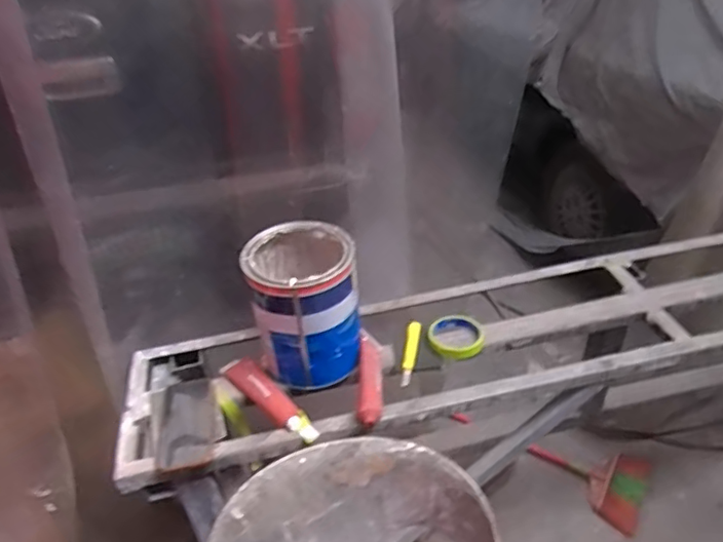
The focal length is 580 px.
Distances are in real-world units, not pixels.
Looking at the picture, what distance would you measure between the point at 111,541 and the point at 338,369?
0.97m

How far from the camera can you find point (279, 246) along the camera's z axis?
941 millimetres

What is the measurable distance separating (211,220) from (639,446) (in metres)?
1.51

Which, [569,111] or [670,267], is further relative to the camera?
[569,111]

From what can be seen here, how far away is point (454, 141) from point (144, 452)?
71.6 centimetres

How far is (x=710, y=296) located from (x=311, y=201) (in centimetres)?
110.8

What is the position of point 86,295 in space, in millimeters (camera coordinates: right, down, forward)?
(-442, 39, 929)

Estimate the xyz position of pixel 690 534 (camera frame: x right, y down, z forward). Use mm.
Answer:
(868, 695, 1522)

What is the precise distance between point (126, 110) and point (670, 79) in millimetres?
1613

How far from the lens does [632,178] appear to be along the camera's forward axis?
6.508 feet

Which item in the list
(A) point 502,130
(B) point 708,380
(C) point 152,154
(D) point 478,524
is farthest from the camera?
(B) point 708,380

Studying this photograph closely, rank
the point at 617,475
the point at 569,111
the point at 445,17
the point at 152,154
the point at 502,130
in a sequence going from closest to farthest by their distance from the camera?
the point at 445,17
the point at 502,130
the point at 152,154
the point at 617,475
the point at 569,111

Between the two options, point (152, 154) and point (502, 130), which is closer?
point (502, 130)

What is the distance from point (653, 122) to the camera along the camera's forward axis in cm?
189.9

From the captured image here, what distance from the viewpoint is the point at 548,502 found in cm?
162.5

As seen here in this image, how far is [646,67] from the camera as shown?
1.91m

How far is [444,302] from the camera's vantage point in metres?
1.09

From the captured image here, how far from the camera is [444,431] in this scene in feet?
4.33

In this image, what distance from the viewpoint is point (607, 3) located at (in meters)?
2.17

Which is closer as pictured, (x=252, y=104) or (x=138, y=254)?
(x=252, y=104)

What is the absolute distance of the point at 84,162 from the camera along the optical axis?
1.08 metres

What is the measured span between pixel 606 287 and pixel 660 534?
2.802ft

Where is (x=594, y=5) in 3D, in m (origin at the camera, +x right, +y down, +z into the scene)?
(0.921, -1.051, 2.284)
